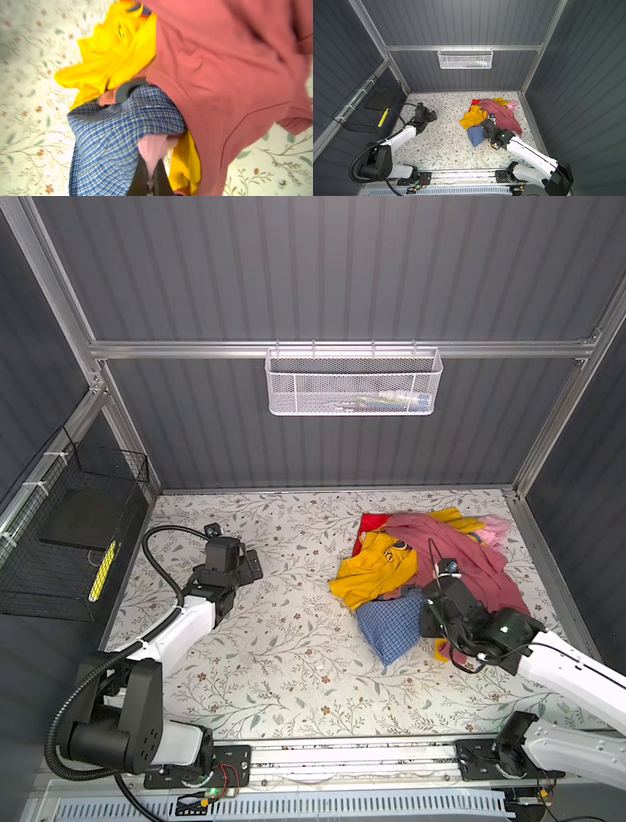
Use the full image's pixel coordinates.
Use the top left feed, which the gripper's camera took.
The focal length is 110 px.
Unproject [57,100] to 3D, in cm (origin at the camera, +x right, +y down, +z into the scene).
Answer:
(-23.2, 1.1, 27.3)

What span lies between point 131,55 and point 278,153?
32.8cm

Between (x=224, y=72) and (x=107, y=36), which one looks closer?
(x=224, y=72)

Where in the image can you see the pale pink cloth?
(151, 145)

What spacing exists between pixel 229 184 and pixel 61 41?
1.675 ft

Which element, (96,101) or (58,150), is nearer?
(96,101)

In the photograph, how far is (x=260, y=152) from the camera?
21.0 centimetres

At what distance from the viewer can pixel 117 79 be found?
201 millimetres

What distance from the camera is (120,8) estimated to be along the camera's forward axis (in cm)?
23.4

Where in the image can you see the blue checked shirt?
(118,122)

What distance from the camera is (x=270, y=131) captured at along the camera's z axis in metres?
0.216

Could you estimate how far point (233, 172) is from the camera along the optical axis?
0.206 meters

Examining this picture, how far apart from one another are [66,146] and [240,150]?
348 mm

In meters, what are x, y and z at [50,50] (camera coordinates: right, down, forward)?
(-0.282, -0.118, 0.310)

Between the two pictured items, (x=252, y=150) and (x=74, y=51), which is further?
(x=74, y=51)

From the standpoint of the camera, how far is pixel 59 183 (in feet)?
0.748

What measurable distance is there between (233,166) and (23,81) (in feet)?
1.747

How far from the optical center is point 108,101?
0.171 meters

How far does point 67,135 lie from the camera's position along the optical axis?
250 mm
